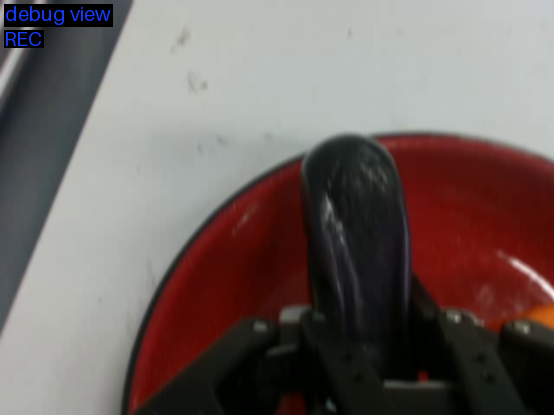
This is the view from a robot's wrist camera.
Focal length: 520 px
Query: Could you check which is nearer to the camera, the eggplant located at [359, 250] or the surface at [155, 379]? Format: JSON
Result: {"estimate": "eggplant located at [359, 250]"}
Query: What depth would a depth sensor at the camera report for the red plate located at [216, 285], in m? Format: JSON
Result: {"estimate_m": 0.240}
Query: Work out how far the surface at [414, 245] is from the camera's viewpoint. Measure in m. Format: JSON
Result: {"estimate_m": 0.256}
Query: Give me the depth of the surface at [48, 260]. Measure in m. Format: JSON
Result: {"estimate_m": 0.274}
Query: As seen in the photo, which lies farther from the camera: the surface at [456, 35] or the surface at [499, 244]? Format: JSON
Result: {"estimate": "surface at [456, 35]"}
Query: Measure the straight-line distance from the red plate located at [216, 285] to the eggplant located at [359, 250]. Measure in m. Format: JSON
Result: {"estimate_m": 0.099}
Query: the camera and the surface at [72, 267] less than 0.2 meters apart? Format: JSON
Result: {"estimate": false}
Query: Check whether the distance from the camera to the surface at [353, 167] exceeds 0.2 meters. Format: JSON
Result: {"estimate": false}
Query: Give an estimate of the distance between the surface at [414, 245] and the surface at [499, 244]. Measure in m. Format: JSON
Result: {"estimate_m": 0.039}
